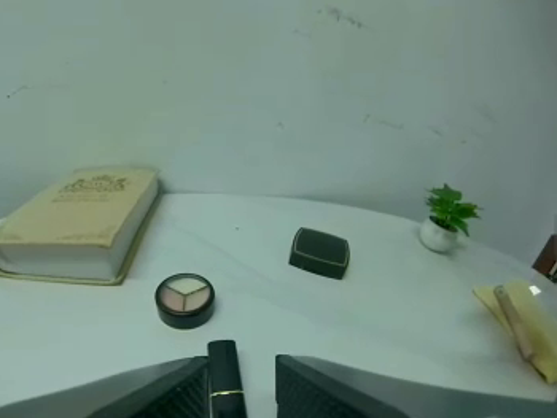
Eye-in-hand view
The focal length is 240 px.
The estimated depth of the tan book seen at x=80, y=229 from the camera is 20cm.
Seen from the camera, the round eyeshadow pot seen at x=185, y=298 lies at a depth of 19cm.
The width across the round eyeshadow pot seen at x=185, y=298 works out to 5cm.
